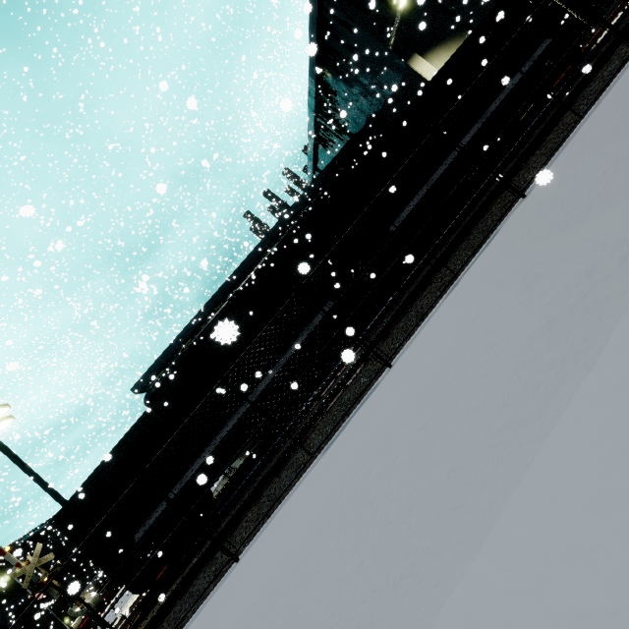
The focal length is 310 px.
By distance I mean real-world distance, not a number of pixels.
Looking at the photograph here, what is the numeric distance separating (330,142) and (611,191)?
115 feet

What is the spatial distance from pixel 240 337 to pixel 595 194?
960cm

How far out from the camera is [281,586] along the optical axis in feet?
10.8

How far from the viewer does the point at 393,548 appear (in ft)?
8.64

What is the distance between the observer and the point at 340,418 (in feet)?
18.0

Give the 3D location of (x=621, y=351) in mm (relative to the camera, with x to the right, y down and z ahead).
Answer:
(1529, 183, 1565)

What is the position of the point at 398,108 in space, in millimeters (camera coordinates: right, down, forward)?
(6521, -15978, 24406)

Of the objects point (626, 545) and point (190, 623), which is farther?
point (190, 623)

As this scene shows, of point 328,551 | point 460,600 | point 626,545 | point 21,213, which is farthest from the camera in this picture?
point 21,213

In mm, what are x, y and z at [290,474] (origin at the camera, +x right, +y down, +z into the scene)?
(-453, 3005, 5918)

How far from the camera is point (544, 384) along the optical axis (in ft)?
8.41

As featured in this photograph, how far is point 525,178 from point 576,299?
5026 millimetres

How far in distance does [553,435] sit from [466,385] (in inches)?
65.5

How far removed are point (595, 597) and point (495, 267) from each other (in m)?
4.29

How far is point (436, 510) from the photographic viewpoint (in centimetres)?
257

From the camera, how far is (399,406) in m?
3.92

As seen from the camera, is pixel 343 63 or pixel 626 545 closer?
pixel 626 545

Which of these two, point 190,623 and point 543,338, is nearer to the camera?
point 543,338

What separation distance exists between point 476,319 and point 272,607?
3791 mm

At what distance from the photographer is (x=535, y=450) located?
2223mm

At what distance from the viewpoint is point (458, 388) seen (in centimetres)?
323

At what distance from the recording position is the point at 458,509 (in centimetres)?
243

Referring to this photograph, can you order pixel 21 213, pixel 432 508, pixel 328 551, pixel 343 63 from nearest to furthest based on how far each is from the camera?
1. pixel 432 508
2. pixel 328 551
3. pixel 21 213
4. pixel 343 63
